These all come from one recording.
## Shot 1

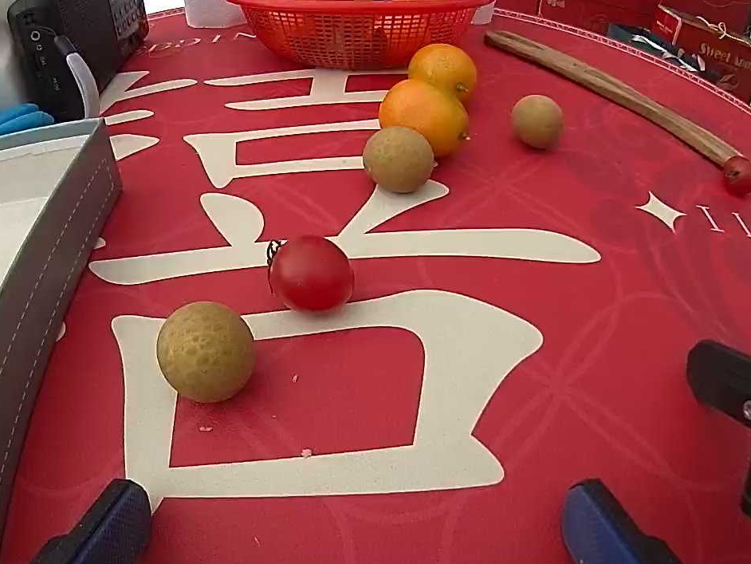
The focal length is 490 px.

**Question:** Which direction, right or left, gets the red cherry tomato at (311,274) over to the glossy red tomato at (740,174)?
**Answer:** right

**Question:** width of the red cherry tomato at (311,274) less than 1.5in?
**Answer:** yes

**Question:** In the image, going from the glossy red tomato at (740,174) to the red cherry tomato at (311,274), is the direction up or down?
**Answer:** down

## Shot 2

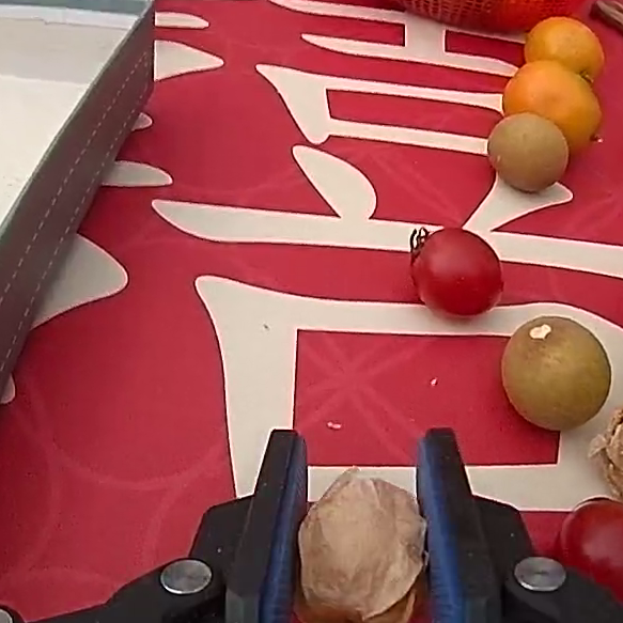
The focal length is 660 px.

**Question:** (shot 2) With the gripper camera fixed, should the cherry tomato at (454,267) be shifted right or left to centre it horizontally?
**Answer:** left

